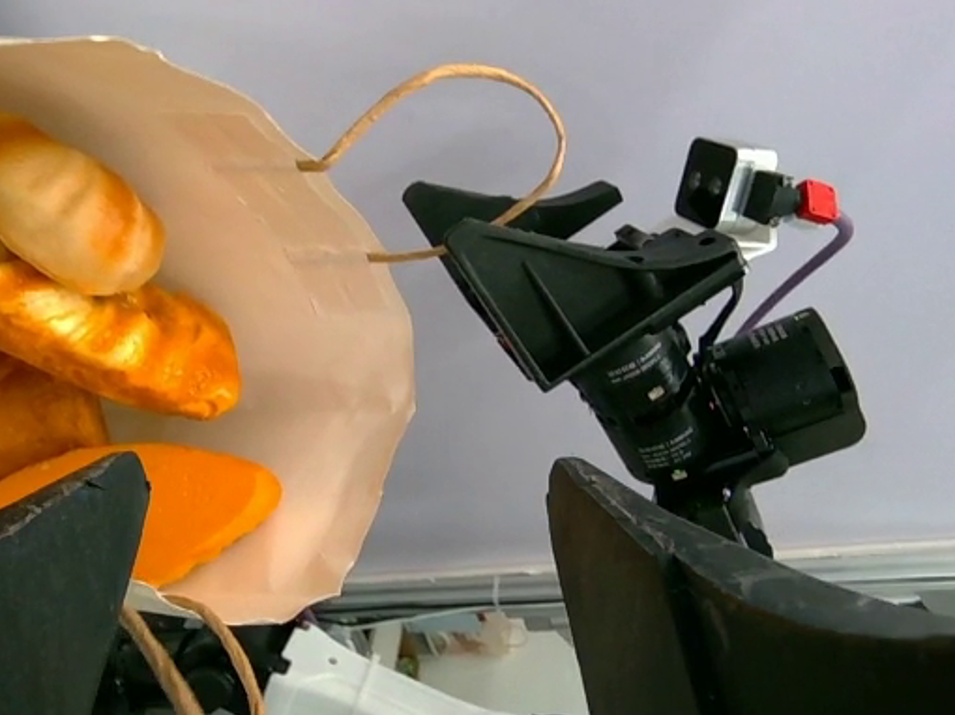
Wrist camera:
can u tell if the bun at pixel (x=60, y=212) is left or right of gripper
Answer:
Left, judging by the image.
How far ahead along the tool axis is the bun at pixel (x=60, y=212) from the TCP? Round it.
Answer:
It's 13 centimeters.
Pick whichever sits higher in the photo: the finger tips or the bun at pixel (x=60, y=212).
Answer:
The bun at pixel (x=60, y=212) is higher in the photo.
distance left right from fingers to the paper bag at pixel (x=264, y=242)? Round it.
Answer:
4 centimeters to the left to line up with the paper bag at pixel (x=264, y=242).
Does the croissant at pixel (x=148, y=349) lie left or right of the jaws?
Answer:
That's left.
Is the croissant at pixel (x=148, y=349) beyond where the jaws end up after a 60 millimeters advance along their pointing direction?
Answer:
Yes
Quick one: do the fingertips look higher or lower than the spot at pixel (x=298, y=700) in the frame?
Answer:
The fingertips are higher in the frame.
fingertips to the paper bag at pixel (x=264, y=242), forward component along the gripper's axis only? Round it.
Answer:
18 centimeters from the fingertips.
